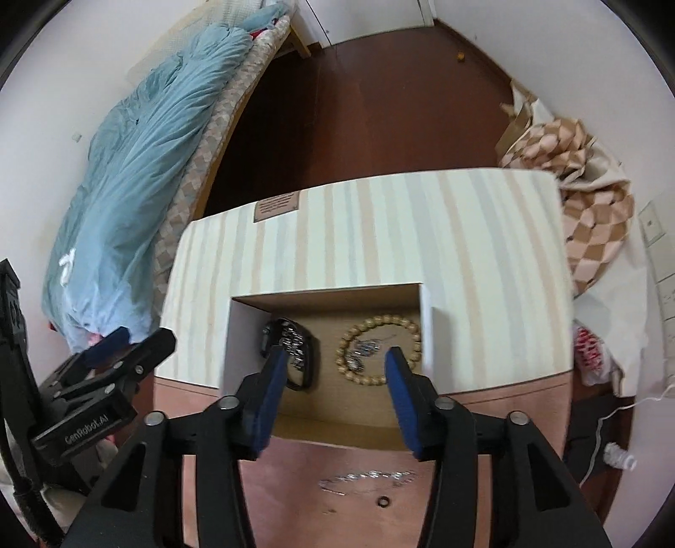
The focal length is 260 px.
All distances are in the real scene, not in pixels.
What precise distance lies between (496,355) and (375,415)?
127 millimetres

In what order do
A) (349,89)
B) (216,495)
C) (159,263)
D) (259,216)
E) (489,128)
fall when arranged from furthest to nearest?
(349,89) > (489,128) > (159,263) > (259,216) > (216,495)

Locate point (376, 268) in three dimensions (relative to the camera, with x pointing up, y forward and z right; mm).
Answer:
(18, 268, 43)

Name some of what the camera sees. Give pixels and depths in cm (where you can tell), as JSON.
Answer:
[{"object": "striped cloth", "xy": [464, 236], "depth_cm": 24.2}, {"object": "thin silver chain", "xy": [367, 479]}, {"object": "small ring", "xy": [383, 502]}, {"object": "open cardboard box", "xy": [325, 306], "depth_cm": 24.0}, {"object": "wooden bead bracelet", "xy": [380, 350]}, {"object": "black watch", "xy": [295, 342], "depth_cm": 26.0}]

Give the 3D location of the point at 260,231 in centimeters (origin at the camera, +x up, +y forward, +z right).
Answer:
(7.7, 34.6, -10.4)

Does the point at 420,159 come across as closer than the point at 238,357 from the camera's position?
No

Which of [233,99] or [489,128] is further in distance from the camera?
[489,128]

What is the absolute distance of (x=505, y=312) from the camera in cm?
20.7

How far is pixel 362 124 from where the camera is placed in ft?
3.19

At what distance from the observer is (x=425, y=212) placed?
26.5 cm

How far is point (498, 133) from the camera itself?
73.2 centimetres

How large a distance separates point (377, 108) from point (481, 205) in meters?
1.04

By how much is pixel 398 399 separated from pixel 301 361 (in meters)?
0.18

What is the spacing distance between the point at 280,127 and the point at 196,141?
81.1 centimetres

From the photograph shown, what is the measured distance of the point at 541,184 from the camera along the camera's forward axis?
8.77 inches

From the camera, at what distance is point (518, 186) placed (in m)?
0.23

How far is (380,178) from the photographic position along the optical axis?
11.79 inches

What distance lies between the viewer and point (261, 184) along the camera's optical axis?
106.9 centimetres
